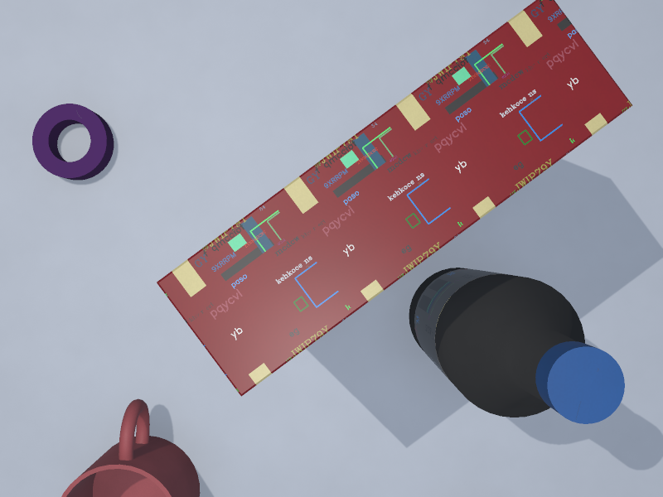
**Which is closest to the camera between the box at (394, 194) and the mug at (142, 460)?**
The box.

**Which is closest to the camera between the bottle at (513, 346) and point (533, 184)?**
The bottle at (513, 346).

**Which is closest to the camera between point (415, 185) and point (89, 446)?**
Point (415, 185).

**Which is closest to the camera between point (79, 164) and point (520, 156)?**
Point (520, 156).

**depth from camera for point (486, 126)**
Roughly 31.5 cm.

